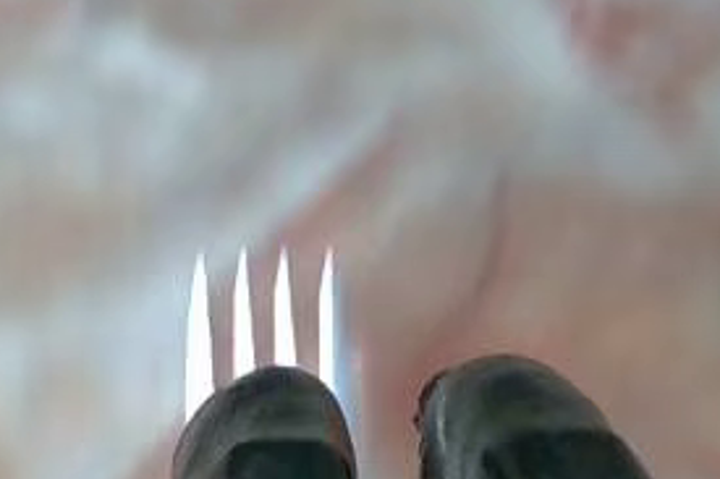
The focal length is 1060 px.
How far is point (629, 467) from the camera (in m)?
0.07
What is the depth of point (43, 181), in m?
0.18
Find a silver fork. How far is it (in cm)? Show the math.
Pixel: (239, 333)
Edges: (188, 337), (339, 324)
Apparent size = sqrt((339 - 188)^2 + (337 - 324)^2) = 152 px
Actual size: about 2.3 cm
Depth = focal length * actual size / apparent size = 1060 * 2.3 / 152 = 16.0 cm
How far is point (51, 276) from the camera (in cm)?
16.7
